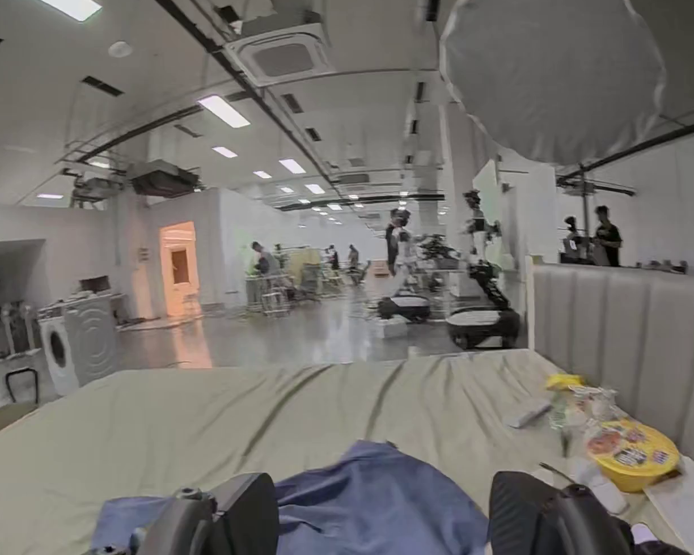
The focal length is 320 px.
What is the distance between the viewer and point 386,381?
953 mm

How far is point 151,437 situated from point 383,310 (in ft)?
12.079

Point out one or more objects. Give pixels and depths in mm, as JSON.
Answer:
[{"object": "yellow bowl", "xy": [633, 454], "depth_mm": 326}, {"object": "shirt", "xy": [371, 549], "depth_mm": 311}]

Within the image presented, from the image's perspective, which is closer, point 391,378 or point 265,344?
point 391,378

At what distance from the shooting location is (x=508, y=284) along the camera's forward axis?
375.3cm

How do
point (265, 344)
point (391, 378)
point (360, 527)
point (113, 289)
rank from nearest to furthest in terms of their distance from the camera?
point (360, 527)
point (391, 378)
point (265, 344)
point (113, 289)

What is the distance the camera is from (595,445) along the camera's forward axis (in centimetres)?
38.5

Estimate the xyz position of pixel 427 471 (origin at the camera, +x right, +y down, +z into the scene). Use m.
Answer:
(0.126, 0.310, 0.439)

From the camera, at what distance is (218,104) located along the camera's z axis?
4156mm

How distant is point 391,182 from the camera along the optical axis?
7.997 metres

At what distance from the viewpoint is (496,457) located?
0.493 meters

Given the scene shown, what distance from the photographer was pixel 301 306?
21.841ft

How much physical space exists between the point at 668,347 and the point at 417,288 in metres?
4.168

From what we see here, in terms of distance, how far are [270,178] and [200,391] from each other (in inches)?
299.41

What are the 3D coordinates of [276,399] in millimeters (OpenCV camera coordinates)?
(-211, 348, 878)

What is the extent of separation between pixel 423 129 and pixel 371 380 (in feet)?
24.297

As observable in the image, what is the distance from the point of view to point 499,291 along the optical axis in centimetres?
283.5

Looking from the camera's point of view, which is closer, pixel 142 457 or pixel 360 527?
pixel 360 527
